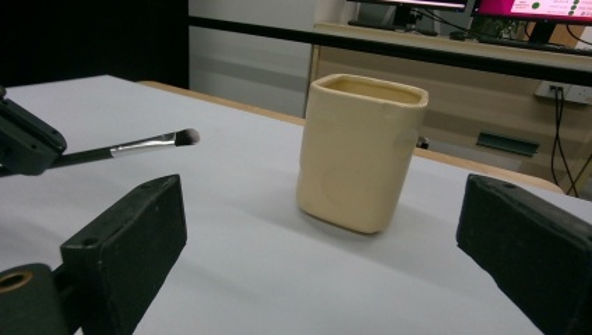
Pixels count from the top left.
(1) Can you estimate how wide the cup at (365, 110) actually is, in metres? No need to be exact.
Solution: roughly 0.08 metres
